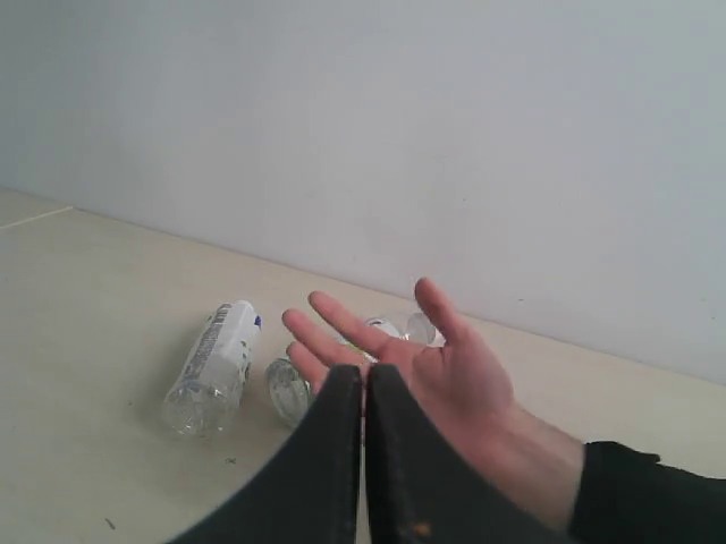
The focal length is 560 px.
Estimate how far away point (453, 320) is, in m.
0.331
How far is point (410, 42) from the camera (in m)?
0.692
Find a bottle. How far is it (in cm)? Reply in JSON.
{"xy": [200, 407], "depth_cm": 50.9}
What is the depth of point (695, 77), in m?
0.580
